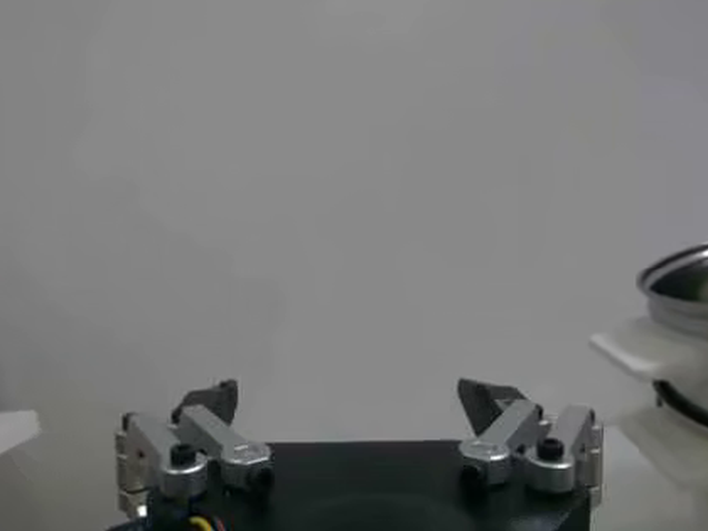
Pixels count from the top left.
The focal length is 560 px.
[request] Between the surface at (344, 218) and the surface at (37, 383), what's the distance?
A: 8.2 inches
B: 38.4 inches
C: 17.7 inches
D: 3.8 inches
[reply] C
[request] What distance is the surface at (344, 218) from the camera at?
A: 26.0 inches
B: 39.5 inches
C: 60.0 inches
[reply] A
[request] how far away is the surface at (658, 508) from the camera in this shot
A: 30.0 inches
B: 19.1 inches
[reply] B
